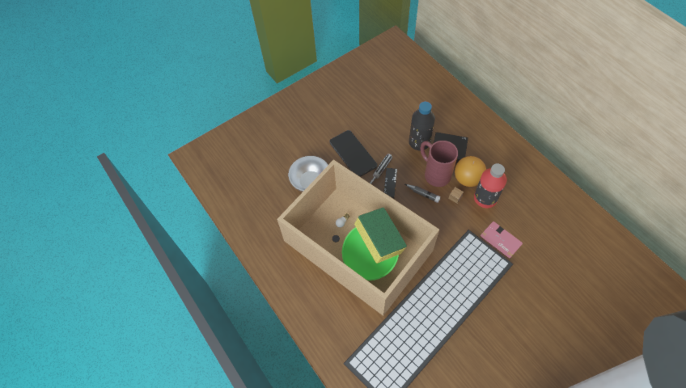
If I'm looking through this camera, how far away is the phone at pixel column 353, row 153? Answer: 4.5 ft
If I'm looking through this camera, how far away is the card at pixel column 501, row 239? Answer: 4.1 ft
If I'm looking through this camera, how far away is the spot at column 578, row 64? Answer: 4.0 ft
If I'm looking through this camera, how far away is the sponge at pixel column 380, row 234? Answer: 3.7 ft
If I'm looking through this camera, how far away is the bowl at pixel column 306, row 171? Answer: 4.4 ft
